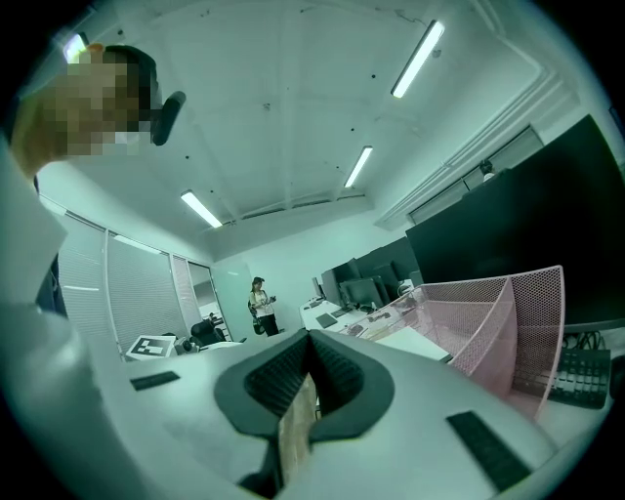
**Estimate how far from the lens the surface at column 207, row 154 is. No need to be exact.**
Looks like 1.8 metres.

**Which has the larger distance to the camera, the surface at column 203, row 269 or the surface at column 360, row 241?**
The surface at column 360, row 241.

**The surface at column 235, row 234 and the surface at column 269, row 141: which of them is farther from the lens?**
The farther one is the surface at column 235, row 234.

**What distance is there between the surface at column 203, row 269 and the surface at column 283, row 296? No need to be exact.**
It's about 1.9 metres.

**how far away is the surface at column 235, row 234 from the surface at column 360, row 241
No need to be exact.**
That's roughly 3.3 metres.

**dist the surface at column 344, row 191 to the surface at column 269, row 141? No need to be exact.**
Around 2.7 metres.

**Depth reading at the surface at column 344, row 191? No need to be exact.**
About 4.2 metres from the camera.

